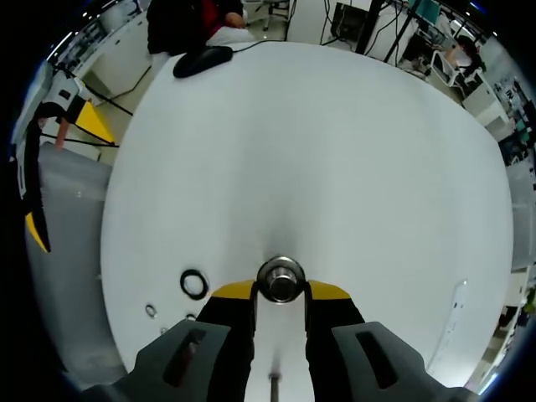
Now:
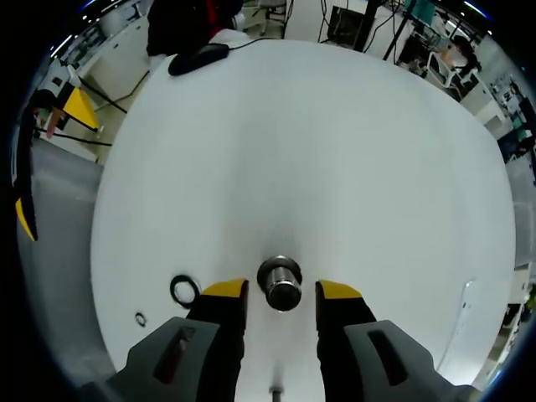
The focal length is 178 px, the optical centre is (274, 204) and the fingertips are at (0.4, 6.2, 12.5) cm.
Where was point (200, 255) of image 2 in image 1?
[207, 252]
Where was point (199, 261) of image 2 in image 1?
[205, 256]
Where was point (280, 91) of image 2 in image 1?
[282, 96]
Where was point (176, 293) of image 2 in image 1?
[186, 285]
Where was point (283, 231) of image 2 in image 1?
[282, 232]
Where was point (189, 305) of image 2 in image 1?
[198, 298]
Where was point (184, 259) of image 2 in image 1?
[192, 254]
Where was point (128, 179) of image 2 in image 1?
[137, 181]
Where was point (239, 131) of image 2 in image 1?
[243, 136]
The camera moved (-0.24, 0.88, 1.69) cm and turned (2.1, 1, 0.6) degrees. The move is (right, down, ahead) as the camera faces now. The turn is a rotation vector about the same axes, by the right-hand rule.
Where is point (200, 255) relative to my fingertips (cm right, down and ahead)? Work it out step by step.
In image 1: (207, 252)
Lens distortion: small
Corrected for the turn = (207, 252) rotated by (-2.1, -1, -0.6) degrees = (203, 260)
Shift in y = 260 - 255 = 5 px, too small to triangulate
Depth ~ 14.8 cm
Right of the camera ~ -6.7 cm
Down from the camera ~ 4.6 cm
From the fingertips = (right, down, depth) - fingertips = (-6.7, 4.6, 14.8) - (0.4, 6.2, 12.5) = (-7.1, -1.6, 2.3) cm
Is that point where the fingertips would close? no
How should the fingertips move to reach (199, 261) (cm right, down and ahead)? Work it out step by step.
In image 1: (205, 256)
Lens distortion: small
Corrected for the turn = (205, 256) rotated by (-2.1, -1, -0.6) degrees = (201, 264)
Shift in y = 264 - 261 = 3 px, too small to triangulate
Depth ~ 14.7 cm
Right of the camera ~ -6.8 cm
Down from the camera ~ 5.2 cm
From the fingertips = (right, down, depth) - fingertips = (-6.8, 5.2, 14.7) - (0.4, 6.2, 12.5) = (-7.2, -1.0, 2.2) cm
Is that point where the fingertips would close? no
